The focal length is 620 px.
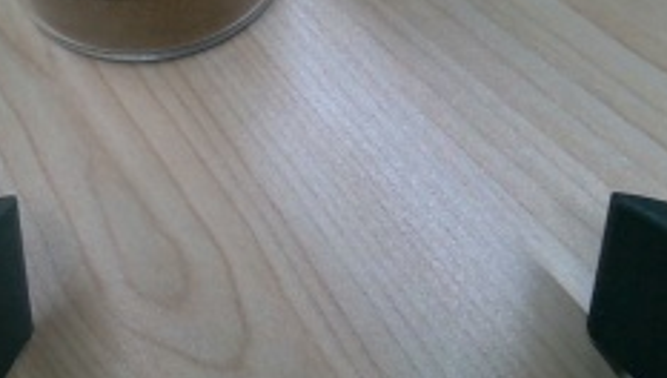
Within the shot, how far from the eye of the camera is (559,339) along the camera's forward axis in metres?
0.109

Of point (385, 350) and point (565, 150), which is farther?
point (565, 150)

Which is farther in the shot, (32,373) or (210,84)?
(210,84)

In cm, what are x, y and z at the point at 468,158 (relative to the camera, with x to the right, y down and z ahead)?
(2.5, -0.6, 12.3)

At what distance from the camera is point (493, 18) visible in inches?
5.52

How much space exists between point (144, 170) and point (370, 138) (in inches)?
1.70

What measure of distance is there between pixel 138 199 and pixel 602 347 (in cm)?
8.2

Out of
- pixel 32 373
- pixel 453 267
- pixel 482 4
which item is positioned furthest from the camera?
pixel 482 4

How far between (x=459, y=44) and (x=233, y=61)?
1.89 inches

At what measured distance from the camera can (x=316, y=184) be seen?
0.378 ft

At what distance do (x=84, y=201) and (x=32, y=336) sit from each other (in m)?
0.025

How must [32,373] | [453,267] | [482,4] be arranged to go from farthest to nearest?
[482,4] > [453,267] > [32,373]

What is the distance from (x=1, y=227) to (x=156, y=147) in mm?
43

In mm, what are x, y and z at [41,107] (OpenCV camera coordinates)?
(-56, -16, 113)

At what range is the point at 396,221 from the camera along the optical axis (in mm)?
114

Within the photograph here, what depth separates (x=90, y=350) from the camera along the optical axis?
0.311 feet

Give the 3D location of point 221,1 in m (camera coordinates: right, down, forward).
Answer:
(-0.022, -0.036, 0.117)

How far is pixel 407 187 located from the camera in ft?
0.387

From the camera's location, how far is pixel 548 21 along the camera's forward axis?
142 millimetres

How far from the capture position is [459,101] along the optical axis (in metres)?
0.129

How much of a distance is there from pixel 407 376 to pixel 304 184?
0.037m

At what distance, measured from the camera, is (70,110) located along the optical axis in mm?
114
